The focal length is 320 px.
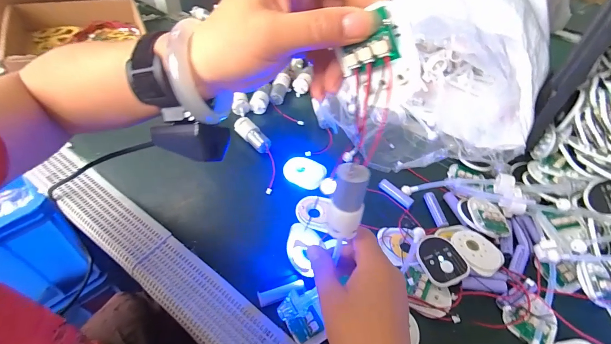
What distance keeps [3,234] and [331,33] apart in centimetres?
51.6

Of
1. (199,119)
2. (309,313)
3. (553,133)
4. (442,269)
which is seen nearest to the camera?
(199,119)

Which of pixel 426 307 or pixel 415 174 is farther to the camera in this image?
pixel 415 174

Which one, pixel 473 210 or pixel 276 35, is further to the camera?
pixel 473 210

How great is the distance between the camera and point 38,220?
0.454m

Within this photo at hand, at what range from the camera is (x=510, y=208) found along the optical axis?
0.400 meters

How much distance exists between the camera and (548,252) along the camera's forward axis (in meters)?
0.359

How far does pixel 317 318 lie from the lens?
0.320m

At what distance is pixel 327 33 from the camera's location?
0.584ft

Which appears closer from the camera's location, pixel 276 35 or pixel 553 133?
pixel 276 35

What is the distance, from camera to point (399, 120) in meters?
0.520

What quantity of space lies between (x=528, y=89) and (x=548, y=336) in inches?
11.86

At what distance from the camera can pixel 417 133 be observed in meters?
0.507

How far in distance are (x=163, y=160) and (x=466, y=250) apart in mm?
456

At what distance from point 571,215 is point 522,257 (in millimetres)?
87

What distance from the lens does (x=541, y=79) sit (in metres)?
0.455

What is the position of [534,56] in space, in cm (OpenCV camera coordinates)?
(32.4, -16.3, 44.8)

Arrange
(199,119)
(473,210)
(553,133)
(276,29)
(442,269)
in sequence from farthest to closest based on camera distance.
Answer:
1. (553,133)
2. (473,210)
3. (442,269)
4. (199,119)
5. (276,29)

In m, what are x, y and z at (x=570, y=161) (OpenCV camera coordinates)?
(0.353, -0.014, 0.422)

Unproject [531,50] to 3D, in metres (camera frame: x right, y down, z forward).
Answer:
(0.320, -0.172, 0.448)

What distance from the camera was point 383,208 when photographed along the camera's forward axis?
42.1 centimetres

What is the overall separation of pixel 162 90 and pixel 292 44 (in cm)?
10.7

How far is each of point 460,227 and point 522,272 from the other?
0.262 ft
